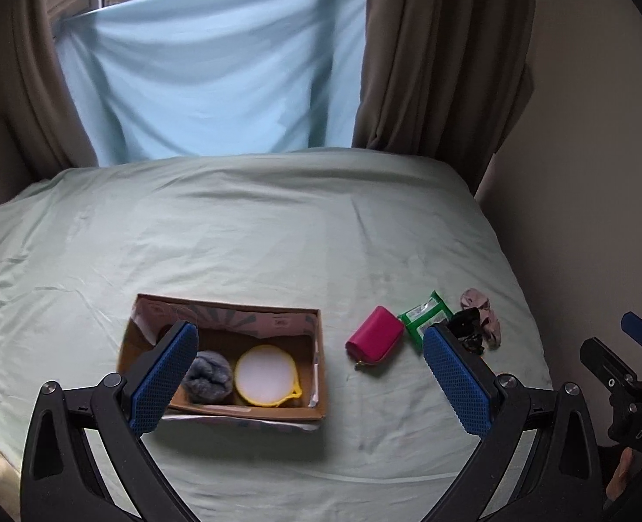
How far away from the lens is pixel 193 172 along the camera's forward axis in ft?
2.28

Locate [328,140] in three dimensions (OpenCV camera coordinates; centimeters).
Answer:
(3.2, -47.1, 98.4)

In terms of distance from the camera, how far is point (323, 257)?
0.58 meters

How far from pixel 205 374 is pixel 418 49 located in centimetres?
87.1

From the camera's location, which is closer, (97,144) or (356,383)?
(356,383)

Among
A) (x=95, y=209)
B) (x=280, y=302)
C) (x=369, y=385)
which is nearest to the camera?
(x=369, y=385)

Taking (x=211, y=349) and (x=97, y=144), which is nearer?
(x=211, y=349)

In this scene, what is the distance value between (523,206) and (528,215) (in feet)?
0.11

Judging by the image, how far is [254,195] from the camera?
0.67 m

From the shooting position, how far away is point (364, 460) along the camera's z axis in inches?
13.16

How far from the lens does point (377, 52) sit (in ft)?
1.83

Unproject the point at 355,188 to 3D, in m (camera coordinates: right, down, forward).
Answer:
(0.098, -0.202, 0.724)

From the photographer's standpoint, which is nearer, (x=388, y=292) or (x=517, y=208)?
(x=388, y=292)

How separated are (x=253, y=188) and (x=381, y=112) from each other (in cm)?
43.3

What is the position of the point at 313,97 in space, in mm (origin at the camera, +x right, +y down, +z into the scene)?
(-22, -584, 835)

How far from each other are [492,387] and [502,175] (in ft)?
3.17

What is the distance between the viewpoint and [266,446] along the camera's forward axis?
0.34 metres

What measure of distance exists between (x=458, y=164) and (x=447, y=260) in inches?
19.20

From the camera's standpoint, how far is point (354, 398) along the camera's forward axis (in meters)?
0.40

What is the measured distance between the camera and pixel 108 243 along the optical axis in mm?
539

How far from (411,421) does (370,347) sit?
15.4 cm

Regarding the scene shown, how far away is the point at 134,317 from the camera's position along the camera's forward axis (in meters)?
0.35

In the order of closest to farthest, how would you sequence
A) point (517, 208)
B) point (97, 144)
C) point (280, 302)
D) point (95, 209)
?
point (280, 302) → point (95, 209) → point (517, 208) → point (97, 144)
